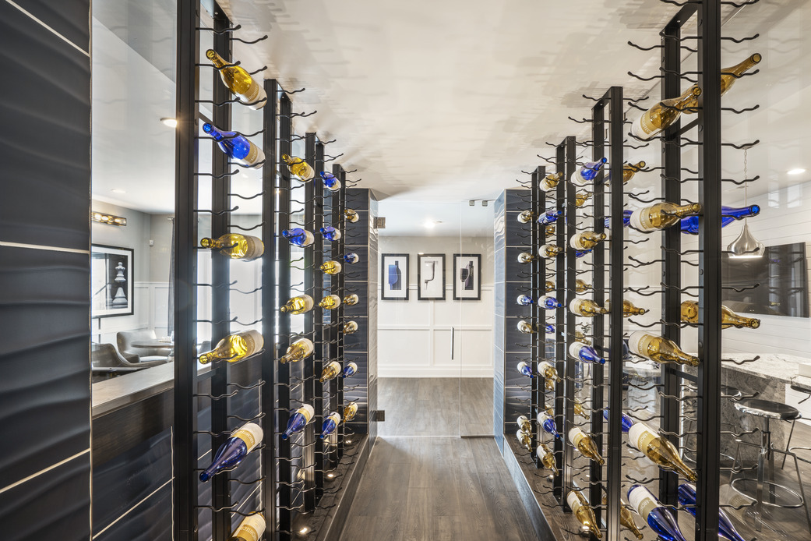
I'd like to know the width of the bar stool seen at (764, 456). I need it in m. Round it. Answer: 0.35 m.
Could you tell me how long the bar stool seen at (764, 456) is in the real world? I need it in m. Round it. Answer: 0.70 m.
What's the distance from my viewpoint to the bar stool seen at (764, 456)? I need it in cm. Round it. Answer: 278 cm.
